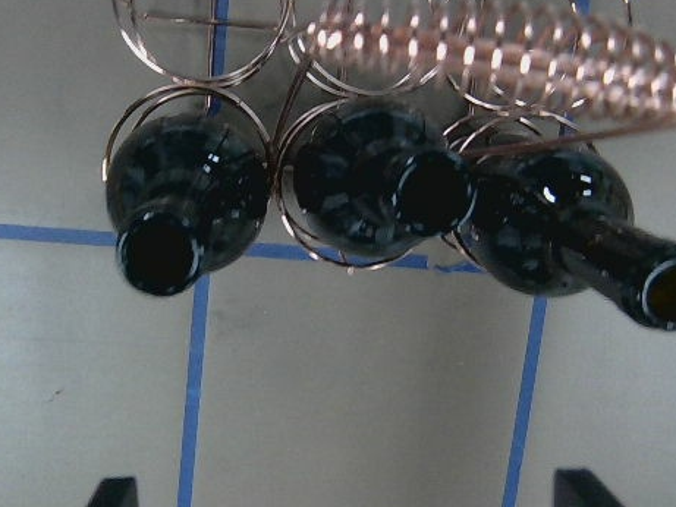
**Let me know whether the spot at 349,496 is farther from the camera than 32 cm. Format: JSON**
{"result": true}

